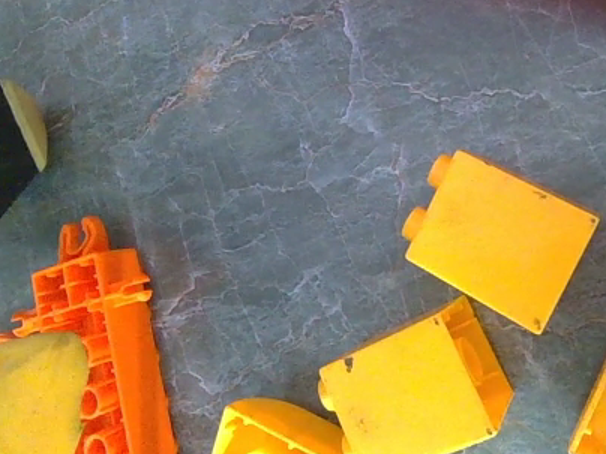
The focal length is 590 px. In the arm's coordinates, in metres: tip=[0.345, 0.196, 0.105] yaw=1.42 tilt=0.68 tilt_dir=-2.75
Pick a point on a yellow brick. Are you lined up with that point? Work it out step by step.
Yellow brick: pixel (492, 235)
Going straight down, the gripper lands at: (469, 307)
Offset right in the picture ~ 0.006 m
Offset up in the picture ~ 0.018 m
Picture right, in the arm's axes = (cos(yaw), sin(yaw)) = (cos(1.42), sin(1.42)) = (0.150, 0.989)
Picture up, in the arm's axes = (-sin(yaw), cos(yaw)) = (-0.989, 0.150)
Move = offset right * picture right + offset up * picture up = 0.006 * (0.150, 0.989) + 0.018 * (-0.989, 0.150) = (-0.017, 0.009) m
Goal = tip + move = (0.345, 0.196) + (-0.017, 0.009) = (0.328, 0.205) m
Distance to move = sqrt((-0.017)**2 + 0.009**2) = 0.019 m
Lined up (within 0.02 m)? 0.019 < 0.02, so yes
